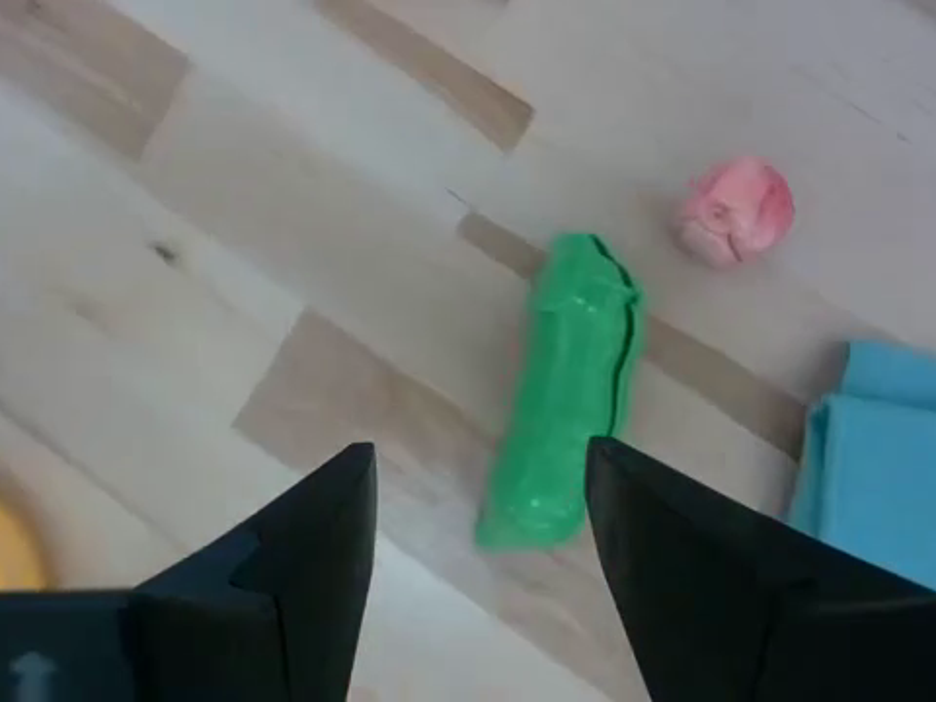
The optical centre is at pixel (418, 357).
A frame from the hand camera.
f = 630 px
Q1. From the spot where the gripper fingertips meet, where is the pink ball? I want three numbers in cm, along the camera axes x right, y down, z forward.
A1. 7.0, -5.5, 5.0

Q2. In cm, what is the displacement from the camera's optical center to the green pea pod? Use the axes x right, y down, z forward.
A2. 4.2, -0.5, 16.2

